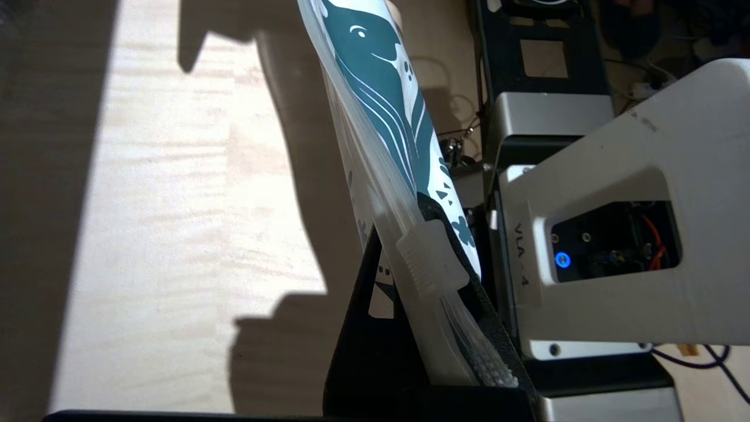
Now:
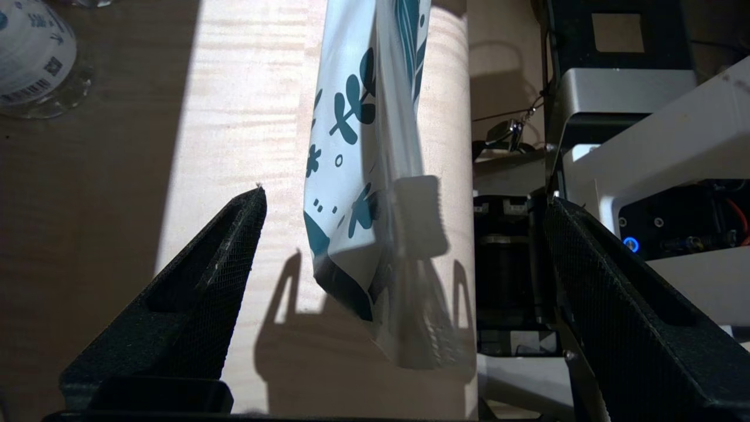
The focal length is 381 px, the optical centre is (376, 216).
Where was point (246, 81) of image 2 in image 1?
[170, 111]
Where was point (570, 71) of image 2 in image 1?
[503, 95]
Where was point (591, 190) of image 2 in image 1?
[525, 210]
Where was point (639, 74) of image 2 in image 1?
[564, 98]
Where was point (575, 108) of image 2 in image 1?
[509, 130]
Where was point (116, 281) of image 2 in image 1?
[12, 342]
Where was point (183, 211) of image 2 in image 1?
[97, 257]
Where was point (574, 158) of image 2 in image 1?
[509, 179]
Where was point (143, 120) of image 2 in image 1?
[47, 154]
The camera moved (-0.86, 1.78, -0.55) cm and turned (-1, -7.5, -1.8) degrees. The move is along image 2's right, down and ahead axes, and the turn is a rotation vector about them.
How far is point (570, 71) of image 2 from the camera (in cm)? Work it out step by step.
In image 1: (503, 95)
Lens distortion: small
Without the rotation = (503, 95) rotated by (1, 7.5, 1.8) degrees = (566, 86)
Shift in y = 86 − 71 = 15 px
Pixels from centre = 86 − 216 = -130 px
Depth = (focal length × move down − pixels from centre × move ahead) ÷ shift = (381 × 1.78 − (-130) × (-0.55)) ÷ 15 = (678.18 − 71.5) ÷ 15 = 606.68 ÷ 15 = 40.4 cm
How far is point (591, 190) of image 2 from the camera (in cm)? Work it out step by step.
In image 1: (525, 210)
Lens distortion: small
Without the rotation = (525, 210) rotated by (1, 7.5, 1.8) degrees = (586, 209)
Shift in y = 209 − 190 = 19 px
Pixels from centre = 209 − 216 = -7 px
Depth = (focal length × move down − pixels from centre × move ahead) ÷ shift = (381 × 1.78 − (-7) × (-0.55)) ÷ 19 = (678.18 − 3.85) ÷ 19 = 674.33 ÷ 19 = 35.5 cm
